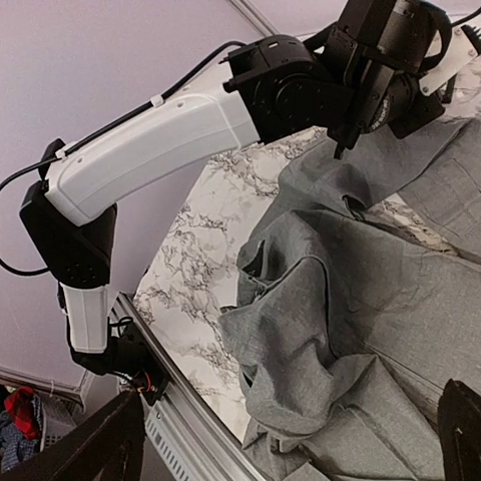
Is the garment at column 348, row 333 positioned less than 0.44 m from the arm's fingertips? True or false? True.
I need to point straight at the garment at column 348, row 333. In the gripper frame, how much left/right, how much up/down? 0.064 m right / 0.151 m down.
